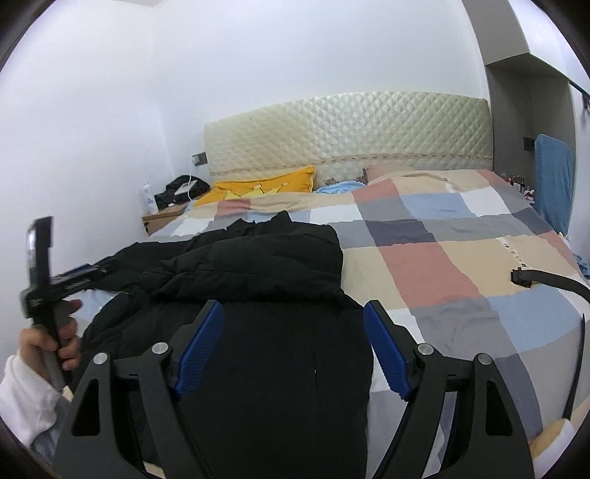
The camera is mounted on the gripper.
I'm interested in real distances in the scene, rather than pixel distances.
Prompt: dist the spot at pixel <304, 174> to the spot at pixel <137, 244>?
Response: They're about 827 mm apart.

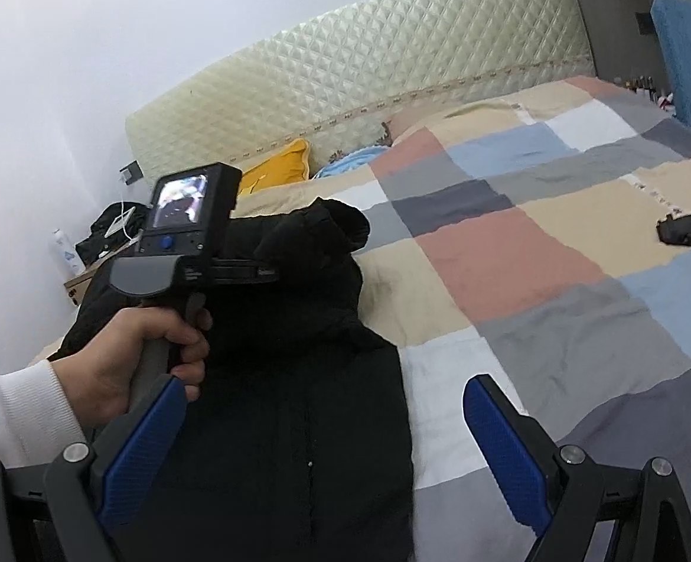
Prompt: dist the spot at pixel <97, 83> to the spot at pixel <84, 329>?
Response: They're about 1408 mm apart.

